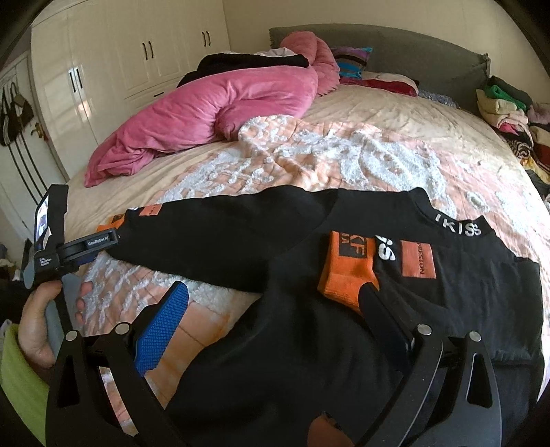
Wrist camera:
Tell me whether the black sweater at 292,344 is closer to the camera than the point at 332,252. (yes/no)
yes
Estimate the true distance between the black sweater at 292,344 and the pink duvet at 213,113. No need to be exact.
23 inches
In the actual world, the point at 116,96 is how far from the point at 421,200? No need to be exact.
87 inches
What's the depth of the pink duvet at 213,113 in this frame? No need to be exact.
20 inches
